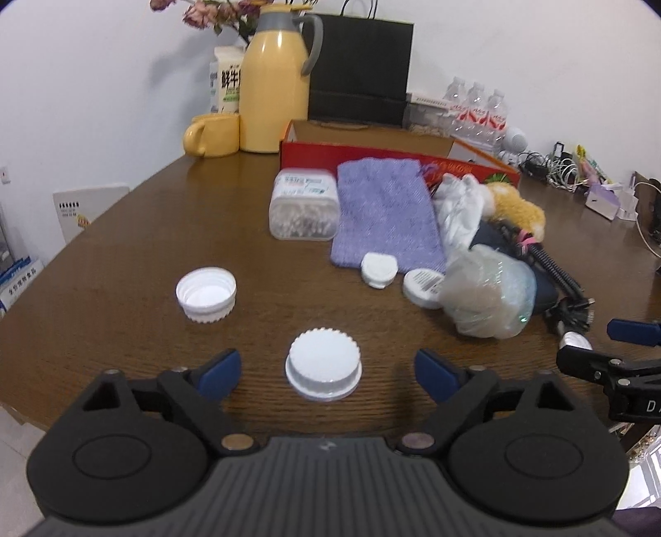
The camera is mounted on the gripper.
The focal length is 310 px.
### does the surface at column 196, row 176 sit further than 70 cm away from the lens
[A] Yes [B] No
B

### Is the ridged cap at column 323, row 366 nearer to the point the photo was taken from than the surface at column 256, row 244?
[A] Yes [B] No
A

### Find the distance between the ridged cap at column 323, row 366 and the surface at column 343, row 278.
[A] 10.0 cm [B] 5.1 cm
A

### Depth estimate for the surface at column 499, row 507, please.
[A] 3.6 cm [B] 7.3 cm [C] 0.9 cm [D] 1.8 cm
A

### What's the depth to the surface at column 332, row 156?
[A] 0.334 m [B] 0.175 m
A

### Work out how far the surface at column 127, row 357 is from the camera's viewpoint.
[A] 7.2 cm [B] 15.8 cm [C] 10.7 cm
B

